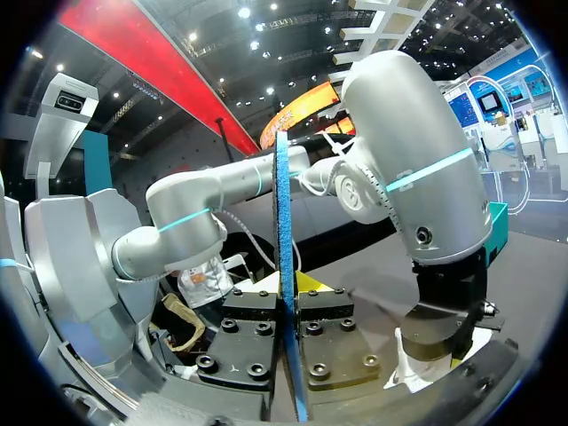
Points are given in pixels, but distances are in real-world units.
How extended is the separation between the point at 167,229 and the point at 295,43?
6.33m

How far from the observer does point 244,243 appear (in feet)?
8.53

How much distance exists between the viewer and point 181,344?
1.19 m

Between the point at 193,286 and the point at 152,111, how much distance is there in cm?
594.6

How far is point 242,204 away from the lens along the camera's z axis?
260.9 centimetres

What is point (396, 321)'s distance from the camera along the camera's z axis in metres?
0.38

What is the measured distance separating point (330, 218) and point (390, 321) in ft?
7.28

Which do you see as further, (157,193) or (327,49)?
(327,49)

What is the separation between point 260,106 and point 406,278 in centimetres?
716.3

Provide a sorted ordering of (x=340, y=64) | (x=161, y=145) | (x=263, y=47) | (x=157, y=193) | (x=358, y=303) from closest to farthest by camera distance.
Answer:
(x=157, y=193) → (x=358, y=303) → (x=263, y=47) → (x=340, y=64) → (x=161, y=145)

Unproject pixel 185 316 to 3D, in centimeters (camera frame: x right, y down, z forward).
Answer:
(-105.0, 117.0, 151.6)

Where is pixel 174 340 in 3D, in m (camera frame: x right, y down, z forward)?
(-1.094, 1.327, 1.238)

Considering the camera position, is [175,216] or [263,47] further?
[263,47]

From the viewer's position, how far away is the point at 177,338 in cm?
126.8

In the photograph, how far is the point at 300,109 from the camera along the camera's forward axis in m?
5.79

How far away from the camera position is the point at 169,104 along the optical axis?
14.401ft

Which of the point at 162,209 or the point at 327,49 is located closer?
the point at 162,209

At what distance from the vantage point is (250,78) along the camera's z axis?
201.37 inches

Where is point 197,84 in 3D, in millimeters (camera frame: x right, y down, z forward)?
(-2526, -3429, 4131)

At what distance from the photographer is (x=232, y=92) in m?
5.43

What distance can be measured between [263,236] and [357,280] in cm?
203.3

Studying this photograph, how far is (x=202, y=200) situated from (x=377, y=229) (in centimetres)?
273.1

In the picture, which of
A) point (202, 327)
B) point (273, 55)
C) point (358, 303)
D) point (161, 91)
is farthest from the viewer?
point (273, 55)
